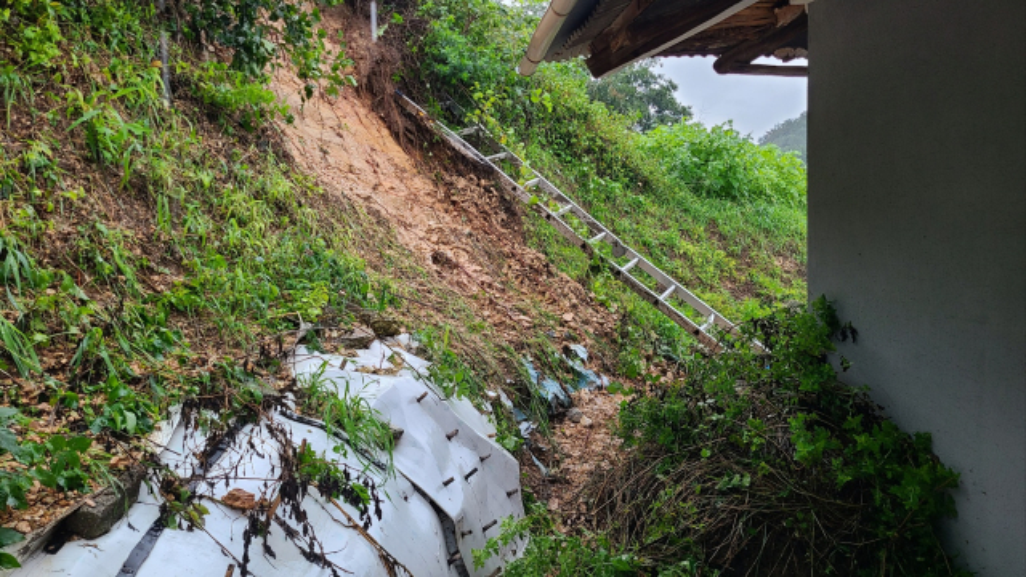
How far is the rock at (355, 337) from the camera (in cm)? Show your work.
Endpoints: (339, 337), (375, 337)
Actual span ≈ 20.4 cm
Span in the image = 375 - 339 = 36 px
Focal length ≈ 660 px
Depth = focal length × actual span / span in the image = 660 × 20.4 / 36 = 374.0 cm
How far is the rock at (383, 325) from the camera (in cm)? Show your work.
Endpoints: (368, 325), (401, 330)
Actual span ≈ 20.3 cm
Span in the image = √((401 - 368)² + (330 - 325)²) = 33 px
Depth = focal length × actual span / span in the image = 660 × 20.3 / 33 = 406.0 cm
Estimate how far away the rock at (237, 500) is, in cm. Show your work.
Endpoints: (225, 494), (255, 507)
Actual span ≈ 11.9 cm
Span in the image = √((255 - 225)² + (507 - 494)²) = 33 px
Depth = focal length × actual span / span in the image = 660 × 11.9 / 33 = 238.0 cm
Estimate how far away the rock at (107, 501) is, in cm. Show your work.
Endpoints: (65, 530), (146, 470)
Actual span ≈ 32.7 cm
Span in the image = √((146 - 65)² + (530 - 470)²) = 101 px
Depth = focal length × actual span / span in the image = 660 × 32.7 / 101 = 213.7 cm
